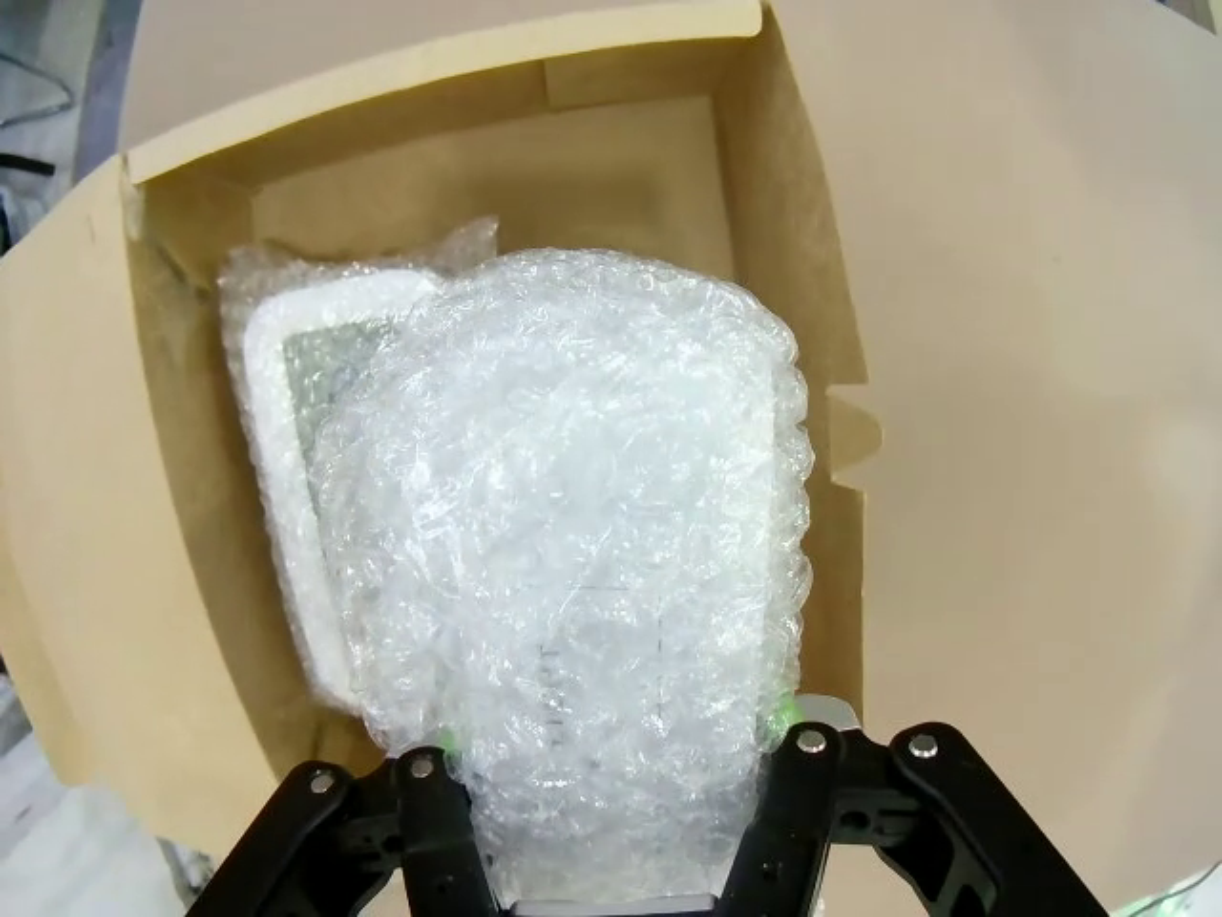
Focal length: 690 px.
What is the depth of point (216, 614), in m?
0.180
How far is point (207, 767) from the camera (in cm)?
19.9
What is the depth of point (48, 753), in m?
0.239
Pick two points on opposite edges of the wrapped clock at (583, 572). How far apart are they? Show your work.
True size ≈ 8.5 cm
Opposite edges: (333, 572), (802, 572)
Size in the image = 802 - 333 = 469 px
